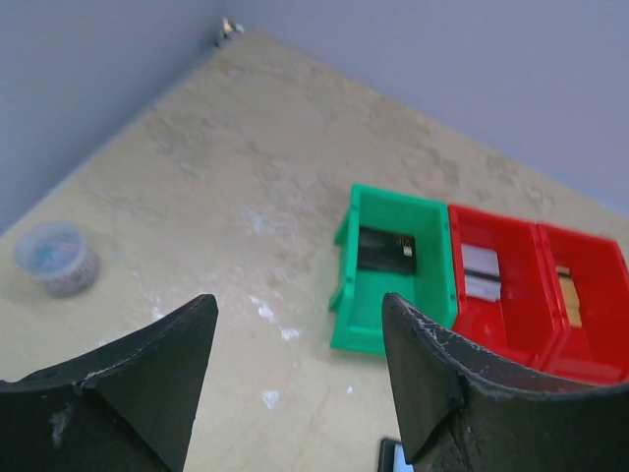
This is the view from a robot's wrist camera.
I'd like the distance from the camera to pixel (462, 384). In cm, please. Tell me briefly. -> The camera sees pixel (462, 384) at a depth of 7.2 cm.
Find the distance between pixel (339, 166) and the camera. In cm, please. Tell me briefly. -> Pixel (339, 166) has a depth from the camera of 56.1 cm.
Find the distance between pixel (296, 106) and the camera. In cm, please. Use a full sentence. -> Relative to the camera, pixel (296, 106) sits at a depth of 60.5 cm.
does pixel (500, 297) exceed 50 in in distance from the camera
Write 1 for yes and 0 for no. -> 0
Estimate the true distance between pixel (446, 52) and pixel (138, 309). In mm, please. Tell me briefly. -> Pixel (446, 52) and pixel (138, 309) are 552 mm apart.
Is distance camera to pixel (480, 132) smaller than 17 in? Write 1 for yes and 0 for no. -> 0
